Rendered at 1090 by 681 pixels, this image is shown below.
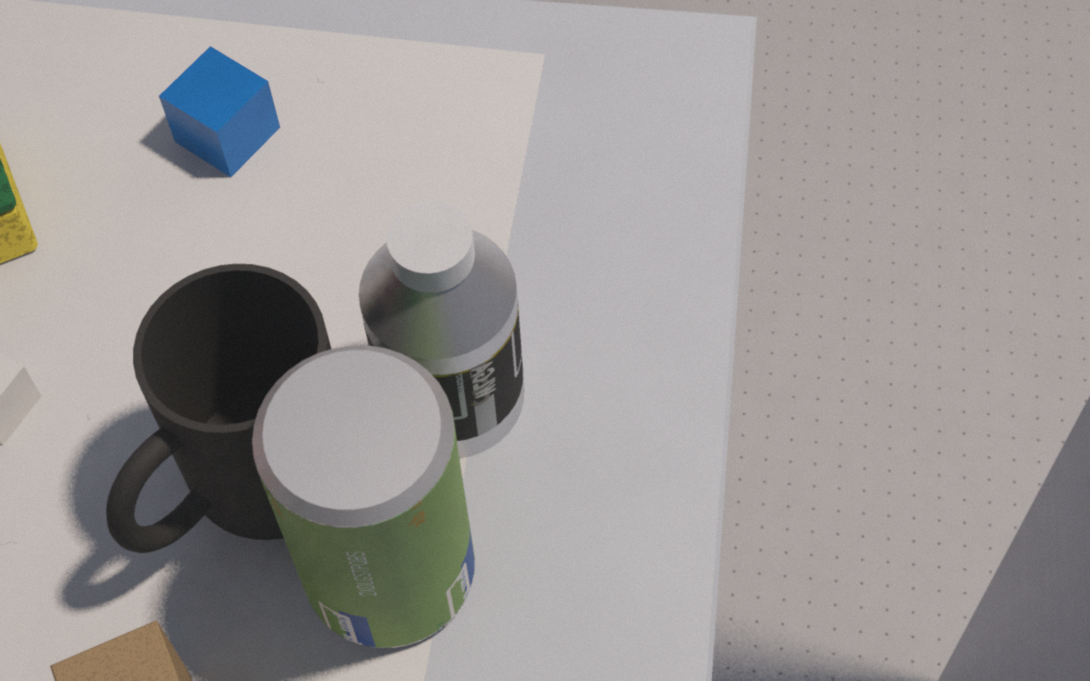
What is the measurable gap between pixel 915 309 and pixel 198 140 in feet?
3.797

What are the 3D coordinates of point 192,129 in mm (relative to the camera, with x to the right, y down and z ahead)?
(-152, -91, 749)

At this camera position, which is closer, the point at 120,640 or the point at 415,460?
the point at 415,460

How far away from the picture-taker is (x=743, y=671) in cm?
159.6

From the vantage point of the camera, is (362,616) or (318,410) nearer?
(318,410)

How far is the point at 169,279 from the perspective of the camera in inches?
29.03

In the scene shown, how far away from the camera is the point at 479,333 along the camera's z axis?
0.622 metres

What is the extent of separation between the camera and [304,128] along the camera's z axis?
0.775m

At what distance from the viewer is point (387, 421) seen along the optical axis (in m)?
0.564

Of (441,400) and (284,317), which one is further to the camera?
(284,317)

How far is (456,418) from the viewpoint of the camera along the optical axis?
2.174 ft

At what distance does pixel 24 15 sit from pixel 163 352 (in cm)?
25.5

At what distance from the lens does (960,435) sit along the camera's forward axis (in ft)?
5.607

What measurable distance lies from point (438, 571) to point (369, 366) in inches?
3.28

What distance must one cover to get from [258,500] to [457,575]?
0.080m

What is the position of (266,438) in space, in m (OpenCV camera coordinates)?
(-0.090, 0.032, 0.562)

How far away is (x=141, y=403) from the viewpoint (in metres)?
0.708
